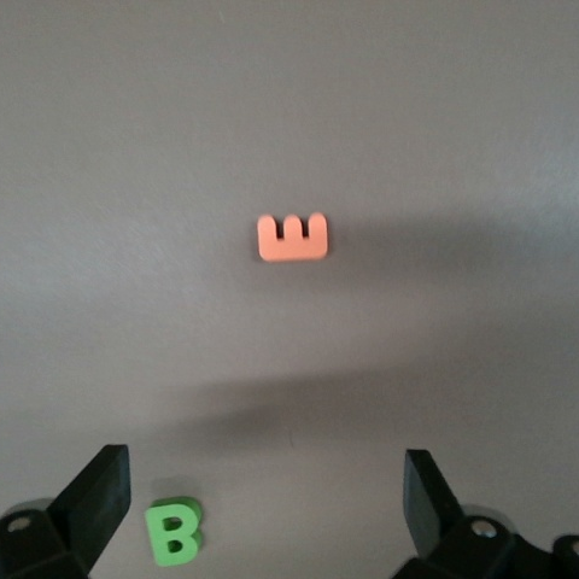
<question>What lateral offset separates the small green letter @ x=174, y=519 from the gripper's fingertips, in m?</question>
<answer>left 0.052 metres</answer>
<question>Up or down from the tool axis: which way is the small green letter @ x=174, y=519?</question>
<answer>down</answer>
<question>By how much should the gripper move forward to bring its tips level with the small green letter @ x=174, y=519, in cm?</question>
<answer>~6.6 centimetres</answer>
